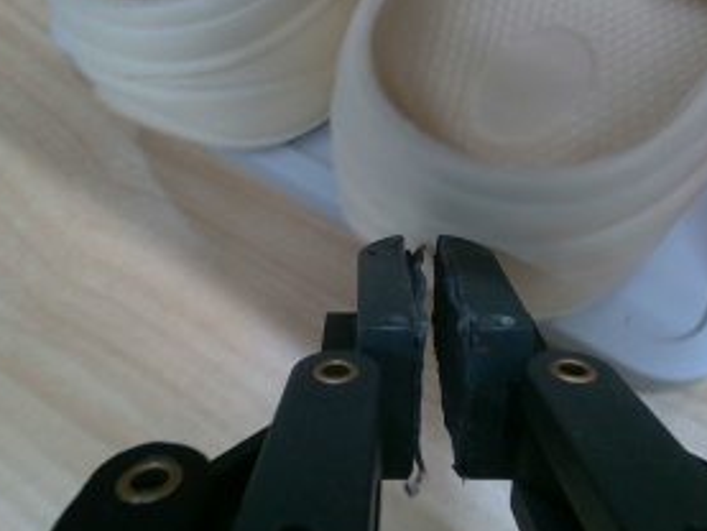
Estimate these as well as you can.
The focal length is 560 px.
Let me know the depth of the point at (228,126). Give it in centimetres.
15.0 centimetres
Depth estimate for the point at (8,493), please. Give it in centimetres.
14.4 centimetres
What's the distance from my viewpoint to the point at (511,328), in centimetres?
7.3 centimetres
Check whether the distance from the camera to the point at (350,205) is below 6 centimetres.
no
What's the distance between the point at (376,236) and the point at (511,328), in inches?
1.7 inches
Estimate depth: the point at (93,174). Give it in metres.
0.184 metres
